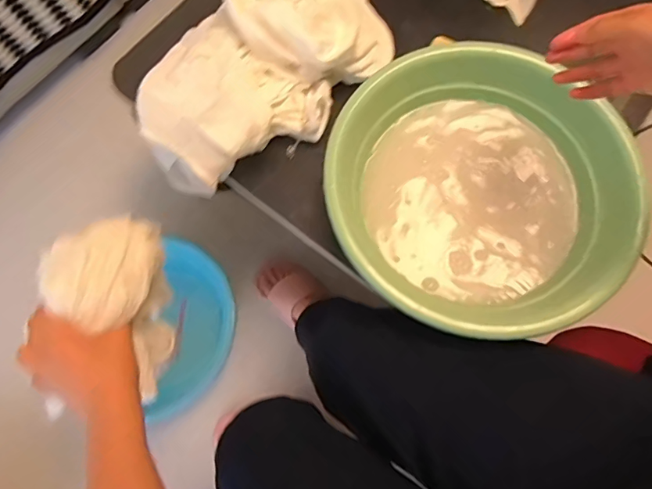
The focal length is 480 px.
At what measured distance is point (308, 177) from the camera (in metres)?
0.668

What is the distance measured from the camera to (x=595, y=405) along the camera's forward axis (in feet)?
1.577

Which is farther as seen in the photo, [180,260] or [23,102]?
[23,102]

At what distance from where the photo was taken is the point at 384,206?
0.597 m

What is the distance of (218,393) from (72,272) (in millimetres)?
676

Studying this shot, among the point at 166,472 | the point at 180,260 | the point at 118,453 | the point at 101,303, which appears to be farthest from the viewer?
the point at 180,260

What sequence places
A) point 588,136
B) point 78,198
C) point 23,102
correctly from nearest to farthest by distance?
point 588,136
point 23,102
point 78,198

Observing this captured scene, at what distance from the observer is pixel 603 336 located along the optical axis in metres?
0.587

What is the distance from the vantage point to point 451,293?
57.1 cm

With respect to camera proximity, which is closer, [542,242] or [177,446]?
[542,242]

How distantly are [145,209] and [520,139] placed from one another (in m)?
1.152

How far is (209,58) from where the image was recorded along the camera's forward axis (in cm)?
61.6

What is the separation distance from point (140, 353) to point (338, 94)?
45.4cm

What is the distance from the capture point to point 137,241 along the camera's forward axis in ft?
1.533

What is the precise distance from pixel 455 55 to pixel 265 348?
720mm

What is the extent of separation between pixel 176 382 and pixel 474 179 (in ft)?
2.374

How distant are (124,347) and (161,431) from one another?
65.7 cm

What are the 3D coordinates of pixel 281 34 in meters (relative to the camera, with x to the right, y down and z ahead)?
(-0.060, -0.281, 0.620)

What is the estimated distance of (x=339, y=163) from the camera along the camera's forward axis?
561mm

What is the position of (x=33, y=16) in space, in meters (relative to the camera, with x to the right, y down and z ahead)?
(-0.635, -0.496, 0.998)

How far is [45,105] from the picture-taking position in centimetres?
130.4

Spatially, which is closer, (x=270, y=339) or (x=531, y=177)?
(x=531, y=177)

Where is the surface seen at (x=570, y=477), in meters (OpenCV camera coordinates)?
(0.211, 0.200, 0.436)
